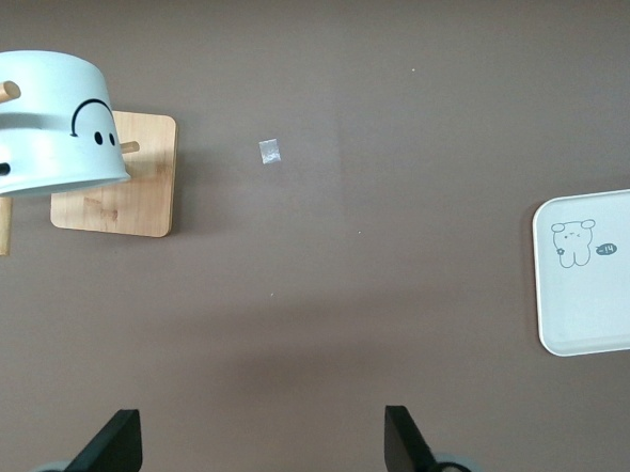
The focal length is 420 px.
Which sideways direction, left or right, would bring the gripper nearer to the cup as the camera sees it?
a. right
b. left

b. left

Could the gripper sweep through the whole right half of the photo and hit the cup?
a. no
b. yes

a. no

